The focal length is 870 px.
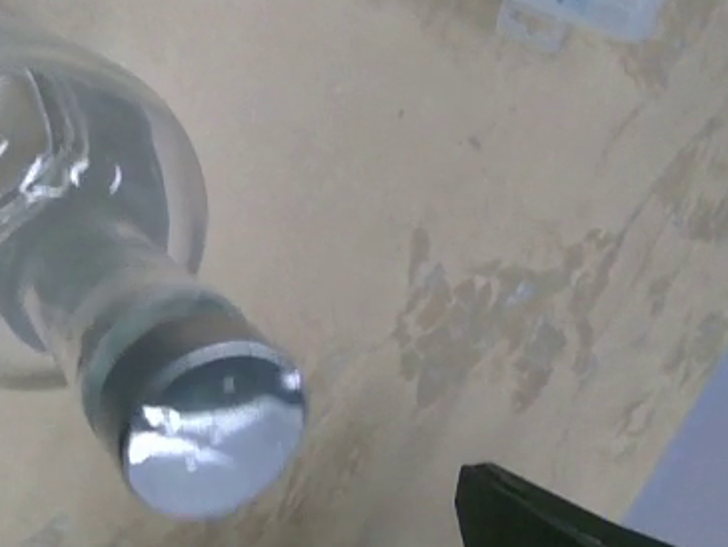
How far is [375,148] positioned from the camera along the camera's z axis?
1.439ft

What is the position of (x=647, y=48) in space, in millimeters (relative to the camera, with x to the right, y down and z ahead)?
(159, -129, 526)

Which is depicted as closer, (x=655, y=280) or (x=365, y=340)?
(x=365, y=340)

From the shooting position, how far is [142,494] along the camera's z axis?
0.438 feet

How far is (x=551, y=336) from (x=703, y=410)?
0.202m

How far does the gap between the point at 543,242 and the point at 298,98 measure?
0.654 ft

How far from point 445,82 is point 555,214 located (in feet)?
0.409

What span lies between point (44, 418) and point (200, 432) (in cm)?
28.0

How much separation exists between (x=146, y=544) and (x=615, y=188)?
0.346 metres

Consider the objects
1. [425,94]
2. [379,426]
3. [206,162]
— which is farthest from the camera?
[379,426]

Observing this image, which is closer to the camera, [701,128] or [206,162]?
[206,162]

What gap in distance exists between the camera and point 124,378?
13.2 cm

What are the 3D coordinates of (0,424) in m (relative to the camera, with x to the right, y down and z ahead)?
(-0.164, 0.068, 0.371)

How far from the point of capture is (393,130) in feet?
1.447

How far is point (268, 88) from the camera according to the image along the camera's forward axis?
0.391 m

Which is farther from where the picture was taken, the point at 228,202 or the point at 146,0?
the point at 228,202

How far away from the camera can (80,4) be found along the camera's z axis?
1.078 feet

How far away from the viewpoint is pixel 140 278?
0.493 feet

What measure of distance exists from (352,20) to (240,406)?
30.1cm

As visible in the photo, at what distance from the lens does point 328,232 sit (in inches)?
17.33

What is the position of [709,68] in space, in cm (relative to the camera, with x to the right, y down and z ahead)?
(20.7, -12.5, 56.6)

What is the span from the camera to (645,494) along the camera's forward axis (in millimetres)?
709

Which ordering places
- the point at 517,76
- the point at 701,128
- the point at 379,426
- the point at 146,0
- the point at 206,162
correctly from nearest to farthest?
the point at 146,0, the point at 206,162, the point at 517,76, the point at 379,426, the point at 701,128
